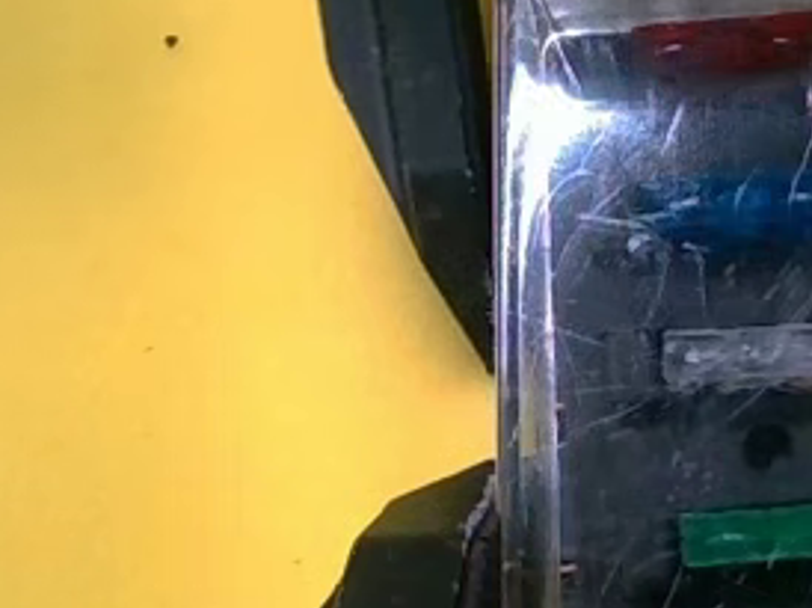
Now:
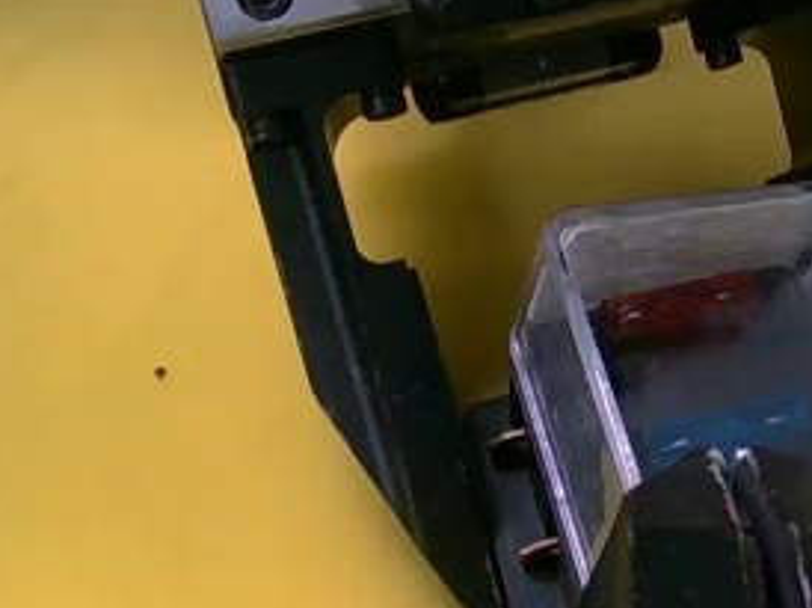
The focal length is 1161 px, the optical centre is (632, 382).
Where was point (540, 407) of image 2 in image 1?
moved
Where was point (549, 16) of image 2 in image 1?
out of view
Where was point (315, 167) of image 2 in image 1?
out of view
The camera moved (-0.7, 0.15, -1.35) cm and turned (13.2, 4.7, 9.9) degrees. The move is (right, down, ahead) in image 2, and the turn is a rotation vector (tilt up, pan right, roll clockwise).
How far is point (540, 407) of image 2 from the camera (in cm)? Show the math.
Match in image 1: it moved, so can't triangulate
Depth by eye ≈ 12.7 cm
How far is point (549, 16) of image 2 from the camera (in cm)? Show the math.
Match in image 1: out of view, so can't triangulate
Depth by eye ≈ 12.6 cm
